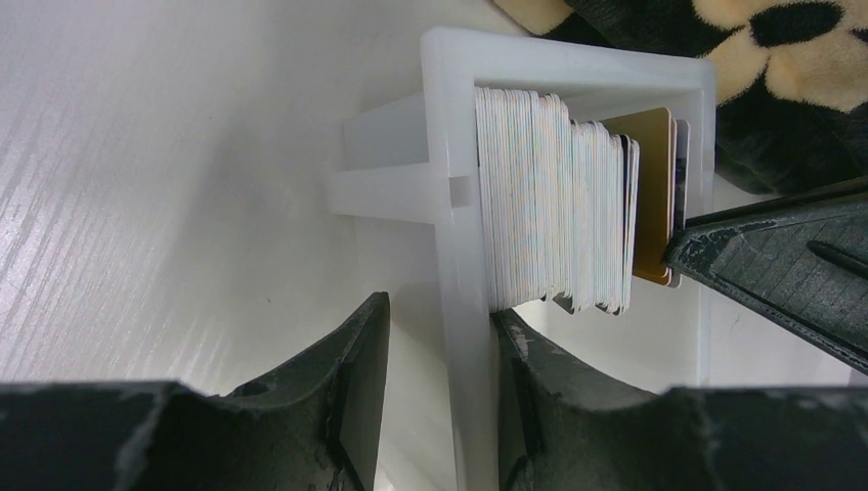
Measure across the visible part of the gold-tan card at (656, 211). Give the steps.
Real size ≈ 5.6 cm
Opposite edges: (638, 112), (670, 284)
Size in pixels = sqrt((670 - 638)^2 + (284 - 112)^2) = 175 px
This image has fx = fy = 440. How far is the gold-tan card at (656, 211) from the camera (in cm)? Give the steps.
Depth = focal length * real size / size in pixels = 440 * 5.6 / 175 = 14.1 cm
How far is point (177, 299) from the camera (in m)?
0.137
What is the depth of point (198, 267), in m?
0.140
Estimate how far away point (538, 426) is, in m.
0.067
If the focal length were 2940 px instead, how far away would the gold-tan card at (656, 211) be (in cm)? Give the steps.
Depth = focal length * real size / size in pixels = 2940 * 5.6 / 175 = 94.1 cm
